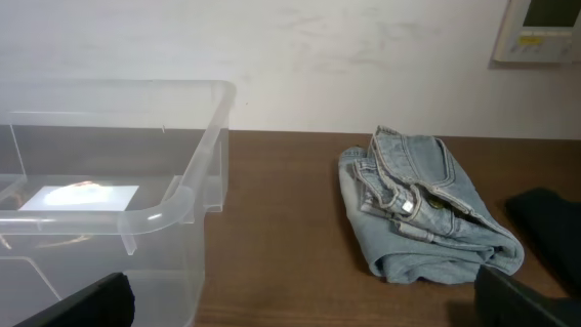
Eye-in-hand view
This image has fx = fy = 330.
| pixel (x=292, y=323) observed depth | 0.27 m |
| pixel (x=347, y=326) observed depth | 0.27 m |
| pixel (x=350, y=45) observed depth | 0.57 m |
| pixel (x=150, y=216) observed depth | 0.18 m |
